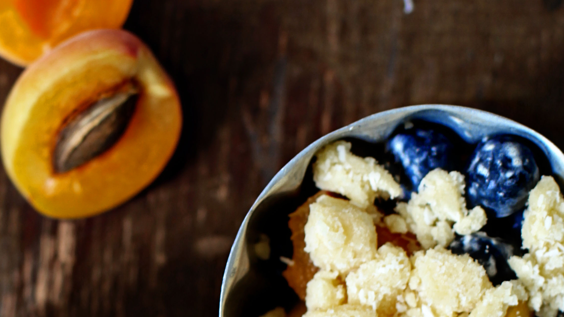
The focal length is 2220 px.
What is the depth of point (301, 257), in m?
0.571
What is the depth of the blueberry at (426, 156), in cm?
56.4
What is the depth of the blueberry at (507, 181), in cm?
55.7
